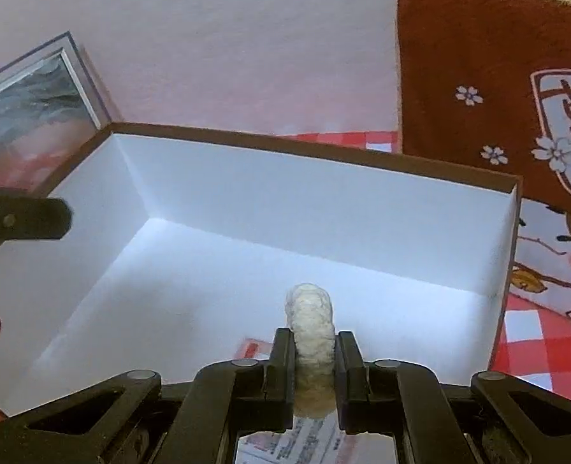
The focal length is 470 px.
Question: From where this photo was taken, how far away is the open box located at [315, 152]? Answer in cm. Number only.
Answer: 31.6

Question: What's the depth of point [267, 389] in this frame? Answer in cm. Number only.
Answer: 9.1

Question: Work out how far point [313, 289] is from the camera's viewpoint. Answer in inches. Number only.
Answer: 5.6

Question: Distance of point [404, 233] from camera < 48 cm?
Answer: yes

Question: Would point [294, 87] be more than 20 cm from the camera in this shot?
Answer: yes

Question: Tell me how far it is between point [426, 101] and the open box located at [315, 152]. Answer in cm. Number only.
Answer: 8.1

